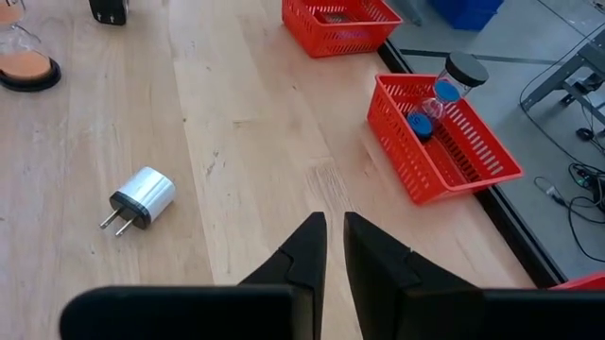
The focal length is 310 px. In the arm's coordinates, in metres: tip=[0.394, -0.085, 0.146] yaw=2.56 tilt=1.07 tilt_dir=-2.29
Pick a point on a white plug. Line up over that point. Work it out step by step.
White plug: at (140, 201)
Spot straight below the gripper: (272, 323)
Gap right in the picture ≈ -0.103 m
Gap up in the picture ≈ 0.064 m
Picture right, in the arm's axes = (cos(yaw), sin(yaw)) = (cos(2.56), sin(2.56)) = (-0.836, 0.549)
Picture up, in the arm's axes = (-sin(yaw), cos(yaw)) = (-0.549, -0.836)
Move = gap right * picture right + gap up * picture up = -0.103 * (-0.836, 0.549) + 0.064 * (-0.549, -0.836) = (0.051, -0.110) m
New position = tip + move = (0.394, -0.085) + (0.051, -0.110) = (0.445, -0.195) m
Distance to move = sqrt(0.051^2 + (-0.110)^2) = 0.121 m
Lined up before the move (within 0.02 m)? 0.121 >= 0.02, so no
